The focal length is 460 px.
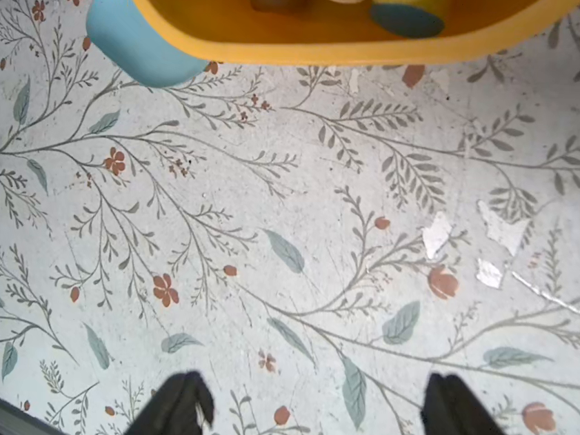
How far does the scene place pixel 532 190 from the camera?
0.169 metres

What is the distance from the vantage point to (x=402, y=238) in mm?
199

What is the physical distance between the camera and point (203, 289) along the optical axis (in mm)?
262

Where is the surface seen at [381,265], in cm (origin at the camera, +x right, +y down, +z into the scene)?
(4.0, 1.8, 20.7)

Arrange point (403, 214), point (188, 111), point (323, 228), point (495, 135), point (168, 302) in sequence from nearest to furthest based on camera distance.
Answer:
point (495, 135)
point (403, 214)
point (323, 228)
point (188, 111)
point (168, 302)

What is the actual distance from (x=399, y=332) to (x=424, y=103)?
0.093m

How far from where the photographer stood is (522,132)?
0.165m

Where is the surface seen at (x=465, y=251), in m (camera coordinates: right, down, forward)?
(0.071, 0.012, 0.187)

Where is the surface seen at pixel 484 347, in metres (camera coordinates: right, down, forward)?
(0.078, 0.047, 0.192)

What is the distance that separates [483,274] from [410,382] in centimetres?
5.8

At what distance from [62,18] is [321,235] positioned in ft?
0.663

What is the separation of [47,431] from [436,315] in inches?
11.72

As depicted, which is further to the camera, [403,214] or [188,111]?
[188,111]

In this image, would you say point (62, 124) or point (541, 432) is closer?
point (541, 432)

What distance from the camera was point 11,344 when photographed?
366 millimetres

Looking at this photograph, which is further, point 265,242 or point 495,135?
point 265,242

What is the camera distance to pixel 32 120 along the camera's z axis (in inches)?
12.10

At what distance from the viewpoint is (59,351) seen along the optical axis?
33.7 cm

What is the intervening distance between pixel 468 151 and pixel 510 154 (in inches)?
0.59

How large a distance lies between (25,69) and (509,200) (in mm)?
297

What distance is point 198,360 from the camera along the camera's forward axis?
0.274 meters

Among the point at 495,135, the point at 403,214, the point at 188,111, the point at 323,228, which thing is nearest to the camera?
the point at 495,135

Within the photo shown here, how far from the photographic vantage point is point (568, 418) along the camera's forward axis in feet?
0.599
